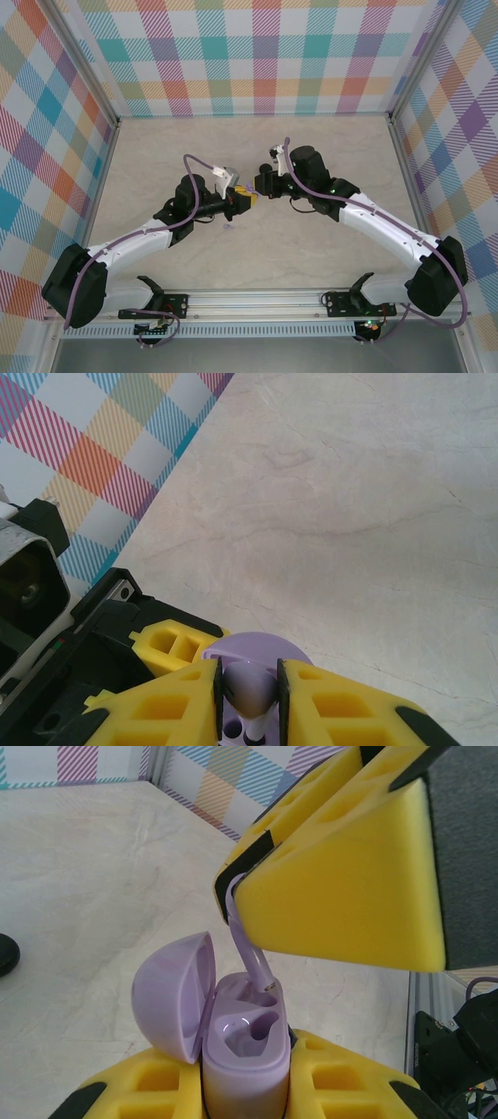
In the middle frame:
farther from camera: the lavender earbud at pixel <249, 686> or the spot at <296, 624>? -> The spot at <296, 624>.
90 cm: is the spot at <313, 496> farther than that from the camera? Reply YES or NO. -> NO.
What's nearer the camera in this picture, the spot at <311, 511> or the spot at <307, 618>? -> The spot at <307, 618>.
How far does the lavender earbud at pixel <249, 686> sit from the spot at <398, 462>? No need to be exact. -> 36 cm.
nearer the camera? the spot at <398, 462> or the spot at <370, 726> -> The spot at <370, 726>.
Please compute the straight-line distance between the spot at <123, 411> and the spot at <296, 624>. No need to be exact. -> 54 cm.
